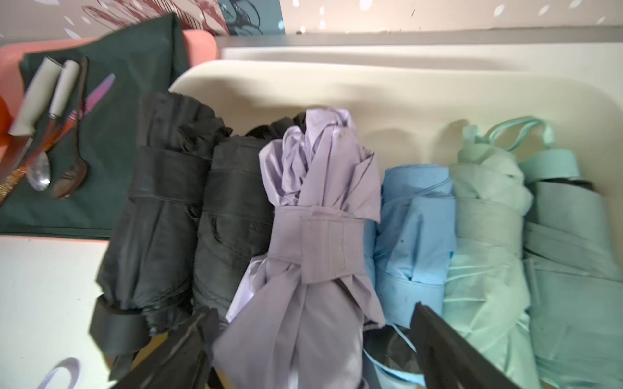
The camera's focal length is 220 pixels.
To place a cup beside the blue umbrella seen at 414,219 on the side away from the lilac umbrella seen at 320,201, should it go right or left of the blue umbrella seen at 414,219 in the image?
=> right
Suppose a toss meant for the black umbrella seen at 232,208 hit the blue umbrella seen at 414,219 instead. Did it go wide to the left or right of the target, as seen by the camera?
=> right
